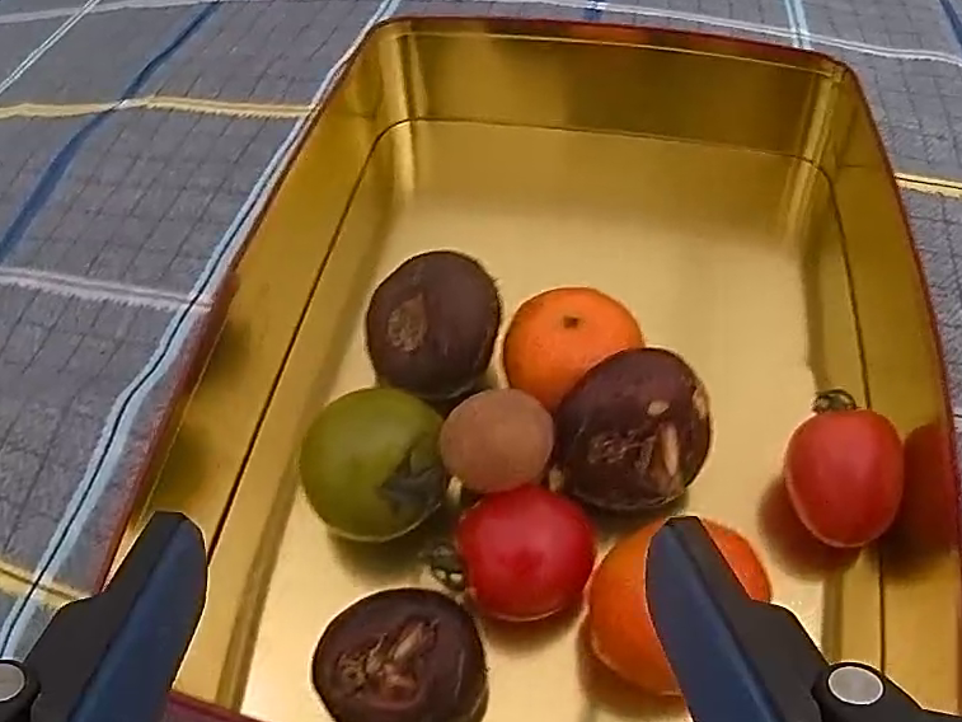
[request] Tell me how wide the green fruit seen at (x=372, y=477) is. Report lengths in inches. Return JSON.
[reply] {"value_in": 1.3}
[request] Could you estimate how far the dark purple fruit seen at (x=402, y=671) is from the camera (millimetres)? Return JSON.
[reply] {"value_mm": 152}
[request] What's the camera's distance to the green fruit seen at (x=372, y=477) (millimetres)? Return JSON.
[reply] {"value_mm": 175}
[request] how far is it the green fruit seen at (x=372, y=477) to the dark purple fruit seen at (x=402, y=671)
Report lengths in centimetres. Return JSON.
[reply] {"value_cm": 4.5}
